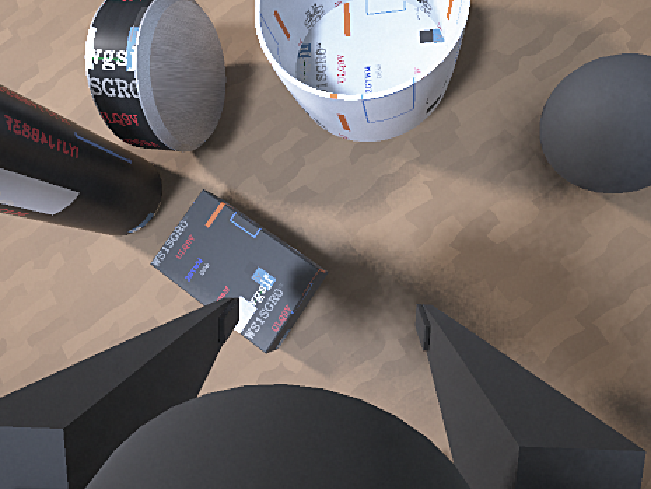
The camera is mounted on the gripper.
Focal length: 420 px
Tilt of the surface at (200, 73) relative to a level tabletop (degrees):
90 degrees
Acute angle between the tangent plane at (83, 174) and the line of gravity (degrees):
0 degrees
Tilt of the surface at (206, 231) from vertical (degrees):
90 degrees
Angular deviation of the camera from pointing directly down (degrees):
13 degrees
